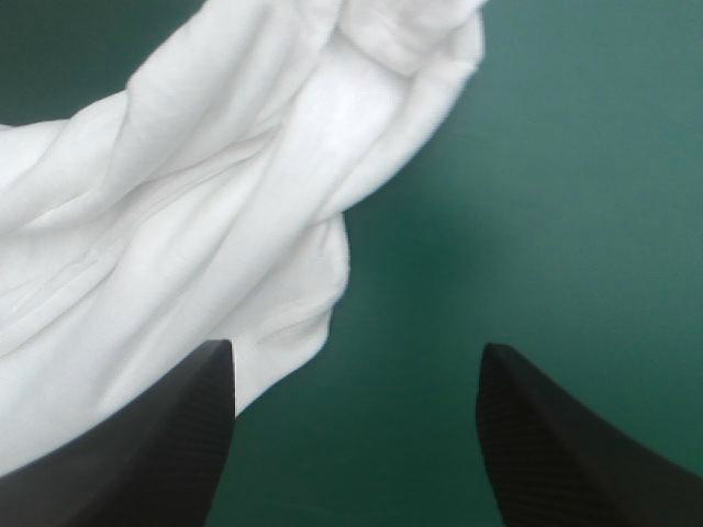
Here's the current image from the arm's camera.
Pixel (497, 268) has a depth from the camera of 23 centimeters.
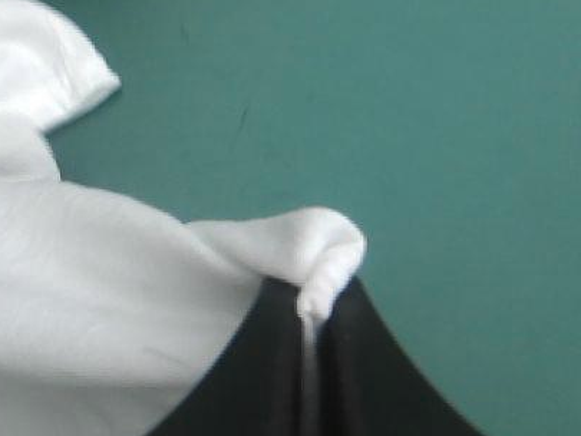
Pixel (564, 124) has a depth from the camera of 39 centimeters.
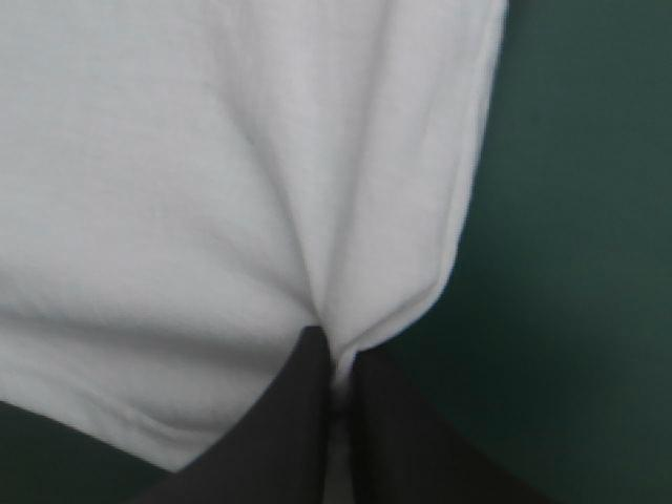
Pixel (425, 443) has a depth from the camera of 7 centimeters.
